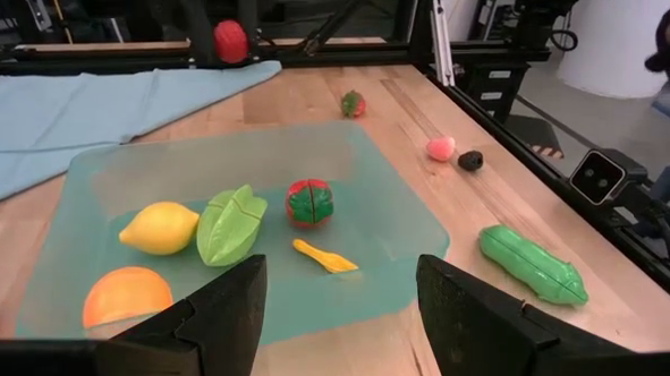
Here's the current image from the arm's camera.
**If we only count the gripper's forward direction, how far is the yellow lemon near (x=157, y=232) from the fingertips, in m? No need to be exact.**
Around 0.16 meters to go.

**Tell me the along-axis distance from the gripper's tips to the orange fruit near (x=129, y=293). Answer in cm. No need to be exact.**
I'd say 9 centimeters.

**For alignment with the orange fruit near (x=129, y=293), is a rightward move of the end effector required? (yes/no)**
no

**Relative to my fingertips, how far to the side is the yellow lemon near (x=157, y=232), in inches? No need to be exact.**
Around 5 inches left.

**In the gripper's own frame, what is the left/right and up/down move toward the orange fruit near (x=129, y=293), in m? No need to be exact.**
Go 0.12 meters left and 0.07 meters down.

